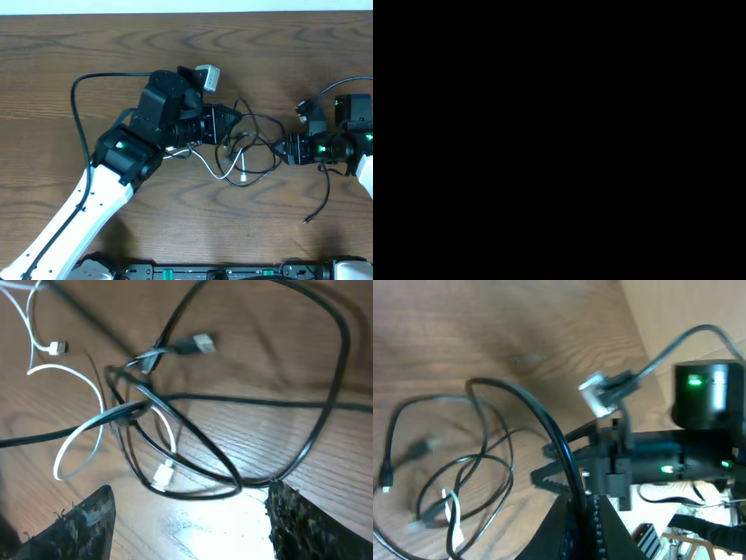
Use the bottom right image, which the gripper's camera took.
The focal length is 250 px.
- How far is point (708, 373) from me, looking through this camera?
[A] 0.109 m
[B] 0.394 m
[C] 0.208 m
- C
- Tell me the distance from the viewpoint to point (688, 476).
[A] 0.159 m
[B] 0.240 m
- B
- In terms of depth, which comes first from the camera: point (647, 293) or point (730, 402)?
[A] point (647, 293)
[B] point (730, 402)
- B
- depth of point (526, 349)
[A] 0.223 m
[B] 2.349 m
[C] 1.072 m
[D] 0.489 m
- D
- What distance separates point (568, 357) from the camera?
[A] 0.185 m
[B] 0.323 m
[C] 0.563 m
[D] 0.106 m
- C
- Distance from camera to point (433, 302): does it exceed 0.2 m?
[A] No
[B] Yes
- B
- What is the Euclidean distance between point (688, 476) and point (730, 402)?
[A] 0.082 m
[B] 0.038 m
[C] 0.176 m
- A
